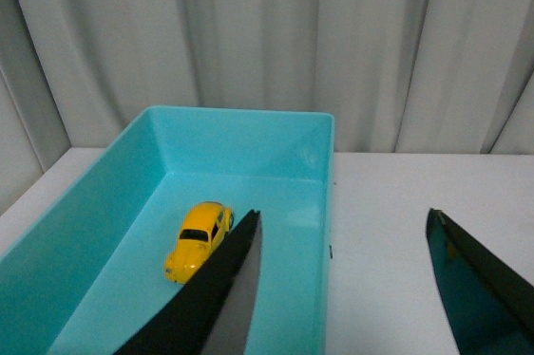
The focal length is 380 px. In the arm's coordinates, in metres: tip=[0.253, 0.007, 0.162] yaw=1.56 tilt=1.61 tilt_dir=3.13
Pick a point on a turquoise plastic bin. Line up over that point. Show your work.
Turquoise plastic bin: at (313, 149)
Going straight down, the gripper lands: below the image
Gap right in the image ≈ 0.008 m
Gap up in the image ≈ 0.344 m
Image right, in the arm's axes = (cos(yaw), sin(yaw)) = (cos(1.56), sin(1.56)) = (0.011, 1.000)
Image up, in the arm's axes = (-sin(yaw), cos(yaw)) = (-1.000, 0.011)
Move = gap right * image right + gap up * image up = 0.008 * (0.011, 1.000) + 0.344 * (-1.000, 0.011) = (-0.344, 0.012) m
Goal = tip + move = (0.253, 0.007) + (-0.344, 0.012) = (-0.091, 0.019) m
Distance to move = sqrt((-0.344)^2 + 0.012^2) = 0.344 m
Lined up before the move (within 0.02 m)? 0.344 >= 0.02, so no
